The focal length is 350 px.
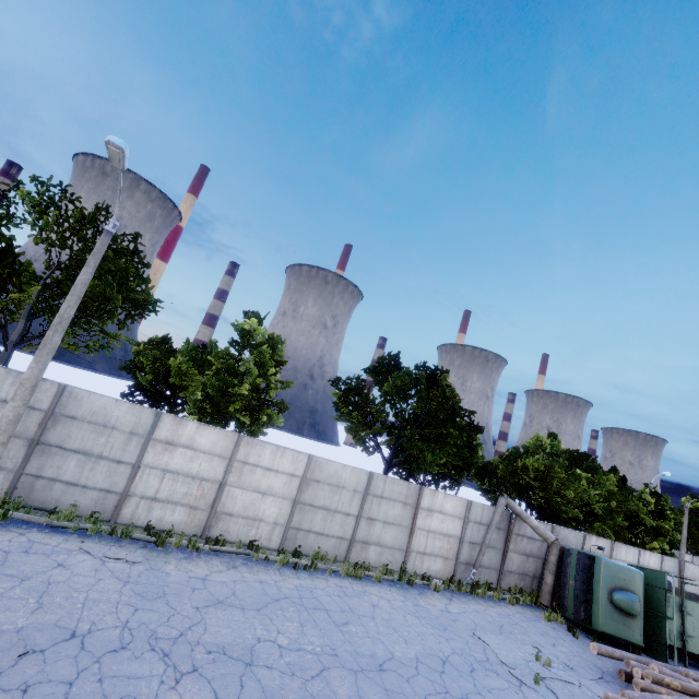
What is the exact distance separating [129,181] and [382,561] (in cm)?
9375

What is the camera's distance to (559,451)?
1331 inches

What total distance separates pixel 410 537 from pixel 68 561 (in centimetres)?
1239

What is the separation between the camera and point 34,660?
582 centimetres

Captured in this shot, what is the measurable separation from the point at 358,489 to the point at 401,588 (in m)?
3.95

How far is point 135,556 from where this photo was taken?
980cm

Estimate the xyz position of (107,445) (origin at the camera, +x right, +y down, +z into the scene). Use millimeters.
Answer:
(-7906, 3123, 11422)

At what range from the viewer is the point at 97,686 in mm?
5727

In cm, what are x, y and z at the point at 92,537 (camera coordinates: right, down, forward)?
(-731, 535, 993)

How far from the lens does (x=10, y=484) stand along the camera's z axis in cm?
1034

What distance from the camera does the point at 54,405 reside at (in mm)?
10875

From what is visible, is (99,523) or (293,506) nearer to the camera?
(99,523)

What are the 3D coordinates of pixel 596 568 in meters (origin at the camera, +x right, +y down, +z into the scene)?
(10.85, 9.61, 15.34)

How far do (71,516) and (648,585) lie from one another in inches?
892

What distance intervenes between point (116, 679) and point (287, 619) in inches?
170

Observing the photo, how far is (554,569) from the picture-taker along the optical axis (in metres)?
17.0

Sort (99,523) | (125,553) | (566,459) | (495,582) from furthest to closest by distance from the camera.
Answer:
(566,459) > (495,582) > (99,523) > (125,553)

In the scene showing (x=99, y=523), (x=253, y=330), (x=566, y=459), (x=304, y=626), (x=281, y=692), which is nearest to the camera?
(x=281, y=692)

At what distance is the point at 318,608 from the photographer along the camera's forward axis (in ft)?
33.7

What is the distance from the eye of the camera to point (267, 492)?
1333 centimetres

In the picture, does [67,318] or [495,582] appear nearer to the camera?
[67,318]

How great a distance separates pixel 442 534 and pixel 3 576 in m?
15.3
